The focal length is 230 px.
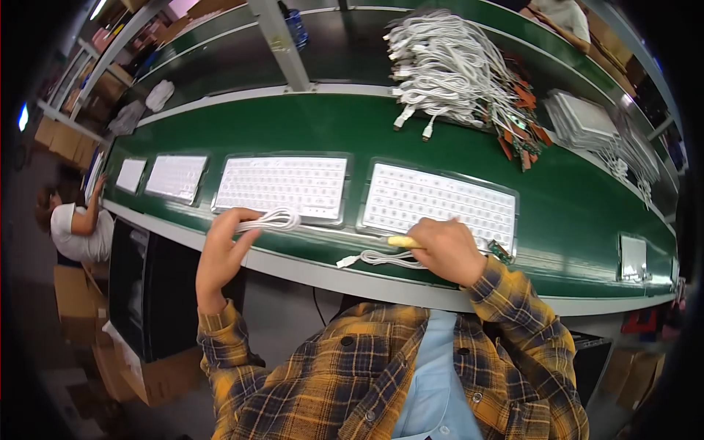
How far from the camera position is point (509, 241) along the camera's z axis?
370mm

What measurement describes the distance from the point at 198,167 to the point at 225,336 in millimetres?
464

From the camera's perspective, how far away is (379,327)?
0.911 feet

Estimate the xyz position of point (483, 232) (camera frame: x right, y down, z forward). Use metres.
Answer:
(0.252, 0.012, 0.379)

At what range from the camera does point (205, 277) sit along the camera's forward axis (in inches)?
10.05

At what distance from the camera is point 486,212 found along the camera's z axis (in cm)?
38.7

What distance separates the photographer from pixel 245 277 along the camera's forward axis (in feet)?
3.942

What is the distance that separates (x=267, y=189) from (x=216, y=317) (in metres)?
0.284

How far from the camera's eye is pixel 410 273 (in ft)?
1.319

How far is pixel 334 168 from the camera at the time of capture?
444 millimetres

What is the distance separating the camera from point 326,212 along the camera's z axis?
0.432 meters

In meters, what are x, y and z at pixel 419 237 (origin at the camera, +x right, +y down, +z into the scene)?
(0.092, 0.015, 0.295)

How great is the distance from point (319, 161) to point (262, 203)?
0.148m

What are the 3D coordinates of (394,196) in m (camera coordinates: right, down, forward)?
(0.082, -0.055, 0.417)

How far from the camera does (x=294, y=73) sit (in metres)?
0.434

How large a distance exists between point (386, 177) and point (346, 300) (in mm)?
328
